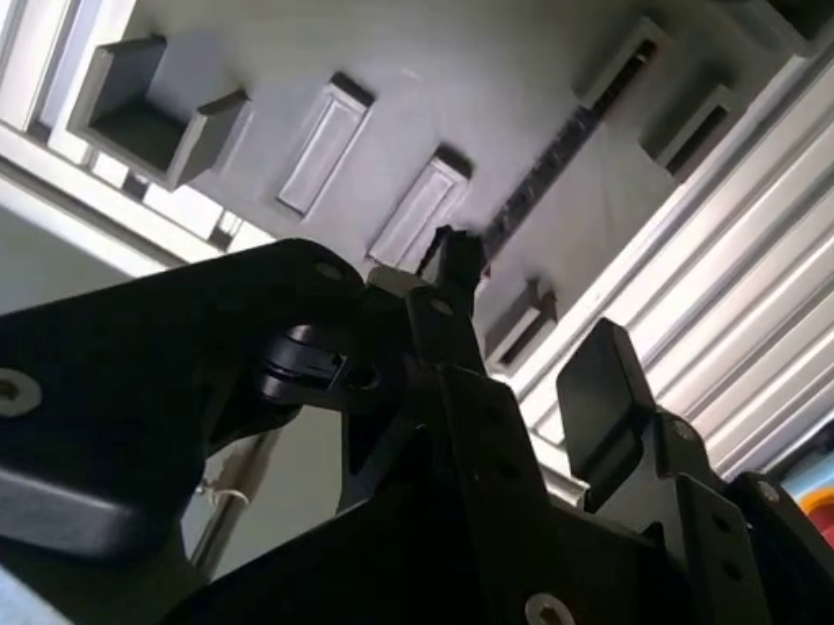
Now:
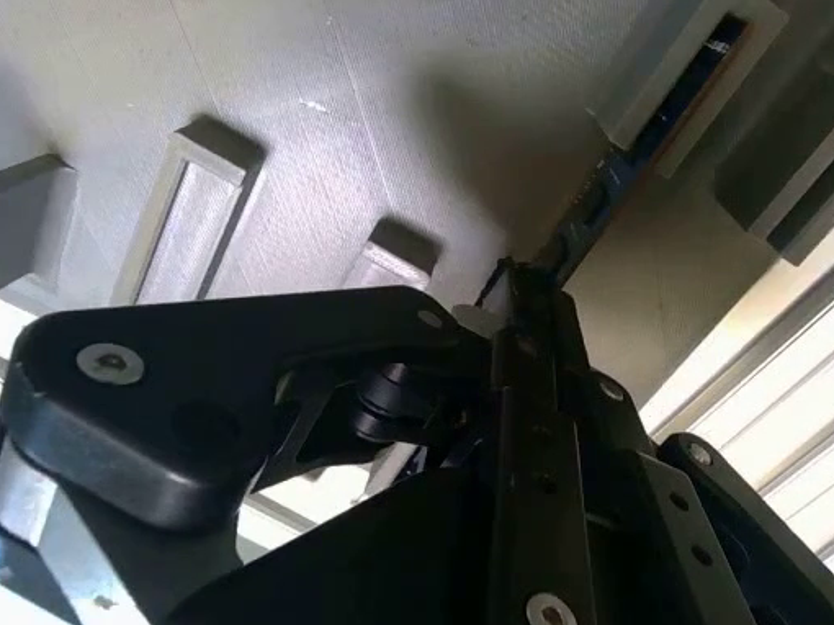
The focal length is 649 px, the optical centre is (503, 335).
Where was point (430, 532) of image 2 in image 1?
on the gripper
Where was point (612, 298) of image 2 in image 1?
[579, 200]
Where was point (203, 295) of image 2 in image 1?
[325, 190]
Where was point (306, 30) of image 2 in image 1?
[405, 29]
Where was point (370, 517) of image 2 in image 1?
on the gripper
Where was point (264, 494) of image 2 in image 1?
hidden
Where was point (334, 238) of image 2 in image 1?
[410, 155]
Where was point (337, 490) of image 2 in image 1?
hidden
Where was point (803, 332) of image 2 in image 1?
[701, 230]
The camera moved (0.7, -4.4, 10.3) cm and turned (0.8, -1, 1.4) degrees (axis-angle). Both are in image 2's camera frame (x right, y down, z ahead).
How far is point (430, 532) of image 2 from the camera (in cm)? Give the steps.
Match in image 1: it moves with the camera, so can't triangulate
Estimated depth: about 7.7 cm
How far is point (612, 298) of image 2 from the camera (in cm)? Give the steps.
Match in image 1: (579, 200)
Lens distortion: small
Corrected for the turn = (579, 200) rotated by (-0.8, 1, -1.4) degrees = (587, 207)
Parallax in y = 207 - 298 = -91 px
Pixels from centre = 207 - 335 = -128 px
Depth = (focal length * move down - pixels from centre * move ahead) / parallax = (649 * (-4.4) - (-128) * 10.3) / (-91) = (-2855.6 - (-1318.4)) / (-91) = -1537.2 / (-91) = 16.9 cm
